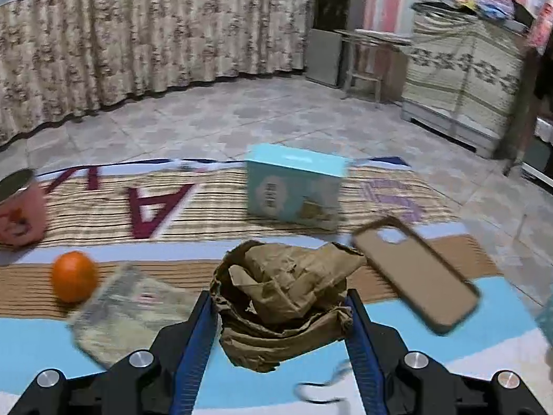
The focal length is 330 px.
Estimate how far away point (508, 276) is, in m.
0.969
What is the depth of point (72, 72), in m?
1.696
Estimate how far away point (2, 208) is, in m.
0.253
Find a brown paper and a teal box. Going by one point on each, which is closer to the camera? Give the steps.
Brown paper: pixel (278, 298), depth ≈ 10.0 cm
Teal box: pixel (293, 184), depth ≈ 34.1 cm
Depths: 10.0 < 34.1
Answer: brown paper
